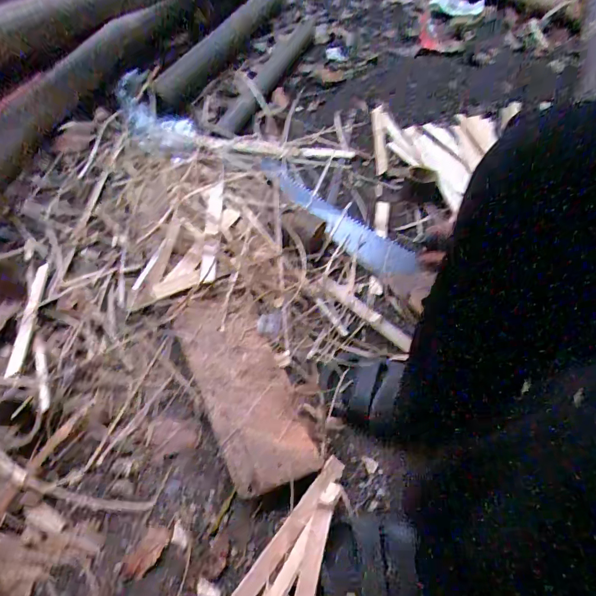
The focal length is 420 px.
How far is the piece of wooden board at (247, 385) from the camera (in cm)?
62.1
